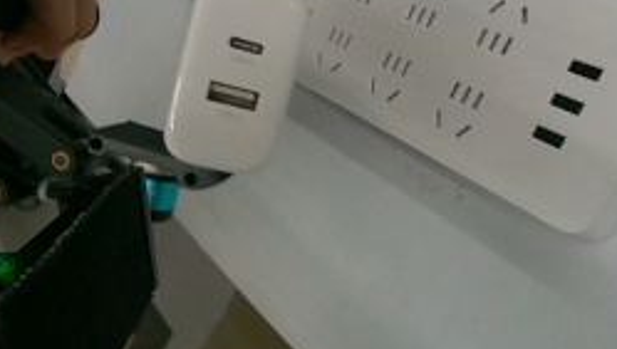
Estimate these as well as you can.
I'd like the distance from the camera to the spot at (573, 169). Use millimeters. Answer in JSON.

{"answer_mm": 190}

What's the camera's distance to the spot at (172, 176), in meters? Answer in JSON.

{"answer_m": 0.149}

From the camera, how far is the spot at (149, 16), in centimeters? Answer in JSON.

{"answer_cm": 47.7}

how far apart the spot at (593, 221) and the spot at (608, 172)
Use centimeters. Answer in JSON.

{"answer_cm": 1.8}

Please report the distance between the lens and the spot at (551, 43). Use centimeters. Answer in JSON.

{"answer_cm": 20.3}

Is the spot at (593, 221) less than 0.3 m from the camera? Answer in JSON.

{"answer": true}

